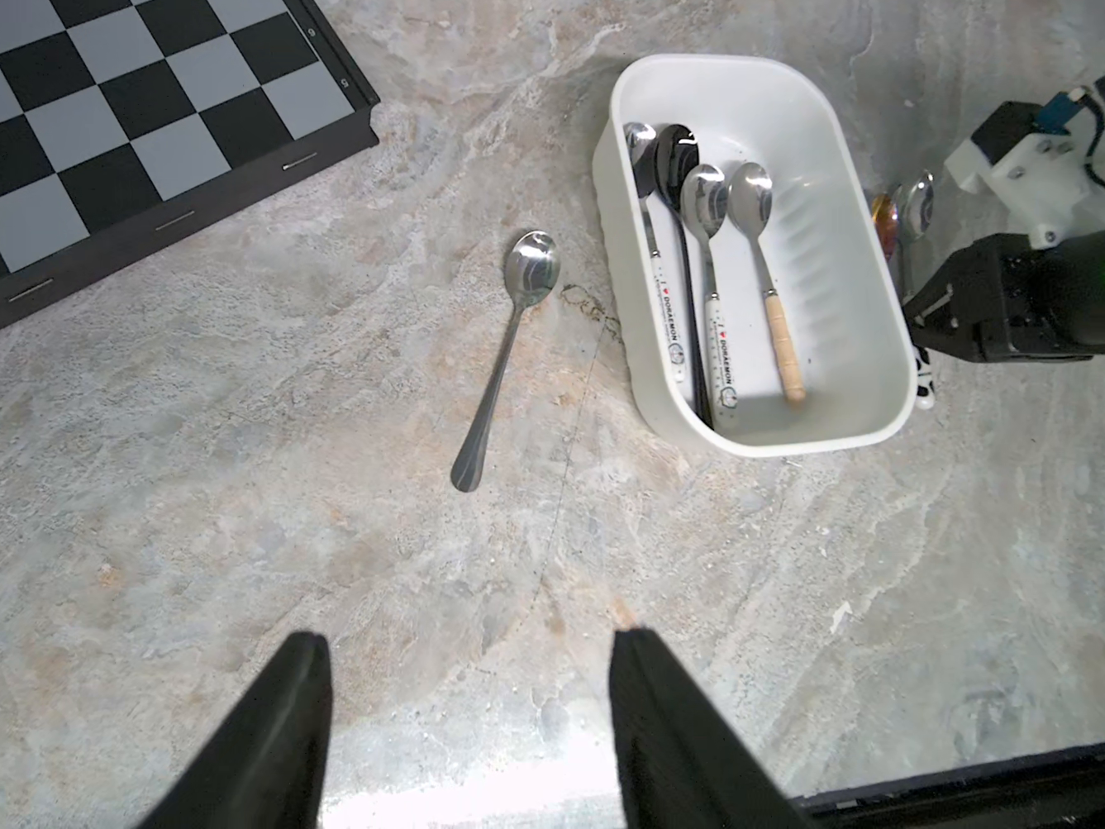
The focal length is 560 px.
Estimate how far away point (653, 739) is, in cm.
7.6
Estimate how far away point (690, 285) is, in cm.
38.4
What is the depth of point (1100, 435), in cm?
40.6
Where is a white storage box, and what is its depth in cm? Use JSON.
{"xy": [749, 103], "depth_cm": 40.3}
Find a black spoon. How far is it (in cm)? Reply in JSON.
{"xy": [677, 155], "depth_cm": 39.9}
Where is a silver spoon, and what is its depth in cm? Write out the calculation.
Pixel: (749, 183)
Edge pixels: (745, 163), (779, 375)
Apparent size = sqrt((779 - 745)^2 + (375 - 163)^2) = 215 px
Actual size: about 14.7 cm
Distance = focal length * actual size / apparent size = 560 * 14.7 / 215 = 38.3 cm
